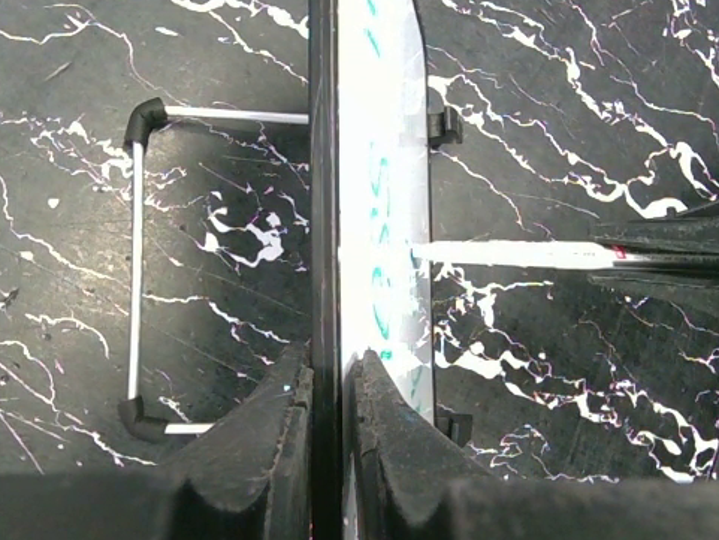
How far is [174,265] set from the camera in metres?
0.307

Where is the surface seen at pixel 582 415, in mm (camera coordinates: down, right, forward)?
(86, 131, 382)

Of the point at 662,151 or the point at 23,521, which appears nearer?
the point at 23,521

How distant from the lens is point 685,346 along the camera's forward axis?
41.6cm

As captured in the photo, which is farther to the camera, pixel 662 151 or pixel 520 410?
pixel 662 151

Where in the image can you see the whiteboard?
(380, 142)

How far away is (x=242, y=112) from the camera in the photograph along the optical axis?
325 millimetres

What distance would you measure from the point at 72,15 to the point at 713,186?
0.404 m

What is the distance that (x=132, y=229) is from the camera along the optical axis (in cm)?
30.2

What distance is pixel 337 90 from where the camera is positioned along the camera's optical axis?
0.437 ft

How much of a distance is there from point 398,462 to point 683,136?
42.9 cm

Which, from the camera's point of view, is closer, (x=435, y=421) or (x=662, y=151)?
(x=435, y=421)

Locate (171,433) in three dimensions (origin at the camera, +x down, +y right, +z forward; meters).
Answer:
(0.076, -0.088, 0.297)

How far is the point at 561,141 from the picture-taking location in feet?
1.309

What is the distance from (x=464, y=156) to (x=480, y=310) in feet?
0.290

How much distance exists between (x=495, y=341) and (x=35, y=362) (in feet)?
0.776

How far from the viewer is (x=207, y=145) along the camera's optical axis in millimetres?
320

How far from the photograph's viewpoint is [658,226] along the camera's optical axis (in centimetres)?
22.7
